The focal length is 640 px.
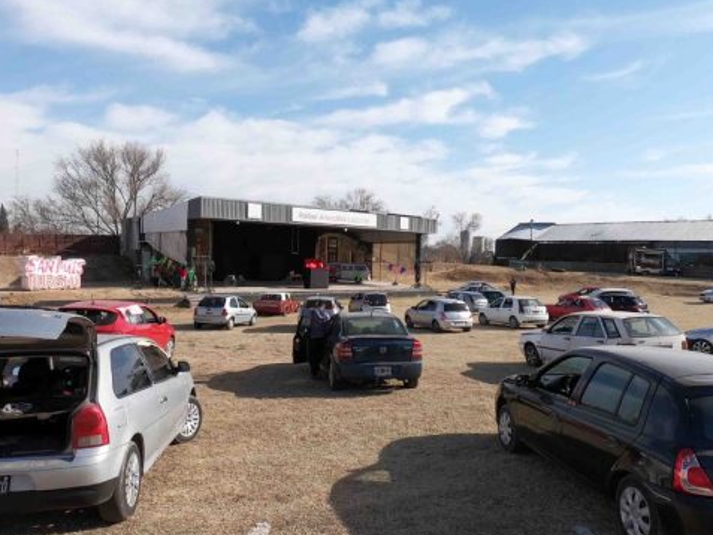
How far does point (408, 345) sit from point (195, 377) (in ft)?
14.4

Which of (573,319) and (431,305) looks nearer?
(573,319)

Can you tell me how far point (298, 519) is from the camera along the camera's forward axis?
5.24 metres

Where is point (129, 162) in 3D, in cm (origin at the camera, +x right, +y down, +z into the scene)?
(-2713, -1254, 7594)

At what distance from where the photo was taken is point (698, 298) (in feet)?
159

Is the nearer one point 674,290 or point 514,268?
point 674,290

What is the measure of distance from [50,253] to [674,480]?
5934 centimetres

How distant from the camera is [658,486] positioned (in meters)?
4.49

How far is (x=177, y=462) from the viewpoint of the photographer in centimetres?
675

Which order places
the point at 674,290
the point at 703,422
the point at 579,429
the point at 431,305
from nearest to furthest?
1. the point at 703,422
2. the point at 579,429
3. the point at 431,305
4. the point at 674,290

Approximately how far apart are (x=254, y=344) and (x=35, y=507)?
554 inches

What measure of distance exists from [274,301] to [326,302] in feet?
31.6

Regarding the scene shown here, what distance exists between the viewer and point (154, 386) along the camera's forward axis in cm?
617

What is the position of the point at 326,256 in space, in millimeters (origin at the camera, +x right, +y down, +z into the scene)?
(-2417, -878, 51165)

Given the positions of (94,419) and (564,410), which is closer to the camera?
(94,419)

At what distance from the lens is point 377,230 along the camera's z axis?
4668 centimetres

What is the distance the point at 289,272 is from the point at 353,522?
4587 cm

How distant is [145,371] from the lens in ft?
20.1

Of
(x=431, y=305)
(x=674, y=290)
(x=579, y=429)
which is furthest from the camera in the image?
(x=674, y=290)

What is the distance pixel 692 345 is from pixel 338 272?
113 ft

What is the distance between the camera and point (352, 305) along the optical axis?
92.5 ft

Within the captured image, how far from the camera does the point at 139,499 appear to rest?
5.58 metres

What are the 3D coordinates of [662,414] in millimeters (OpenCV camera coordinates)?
(2259, 1088, 4708)
